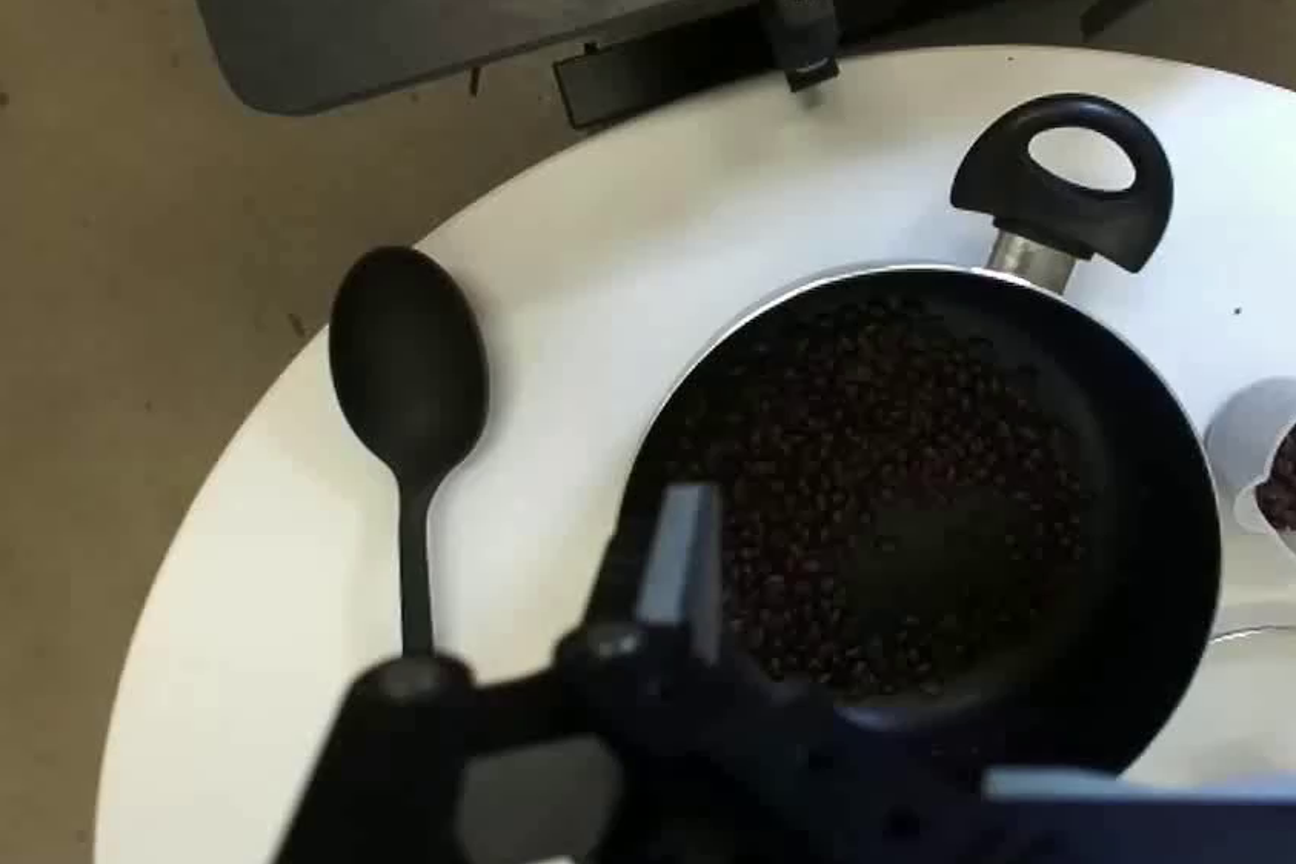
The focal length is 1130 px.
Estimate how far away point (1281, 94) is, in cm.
53.9
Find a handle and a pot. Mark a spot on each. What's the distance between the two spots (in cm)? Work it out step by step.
Handle: pixel (1072, 217), depth ≈ 43.6 cm
Pot: pixel (1064, 701), depth ≈ 55.3 cm
Offset in the image plane ≈ 22.0 cm
Depth offset = 55.3 − 43.6 = 11.7 cm
Straight-line distance = √(offset in the image plane² + depth offset²) = √(22.0² + 11.7²) = 24.9 cm
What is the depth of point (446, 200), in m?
1.228
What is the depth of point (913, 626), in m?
0.574
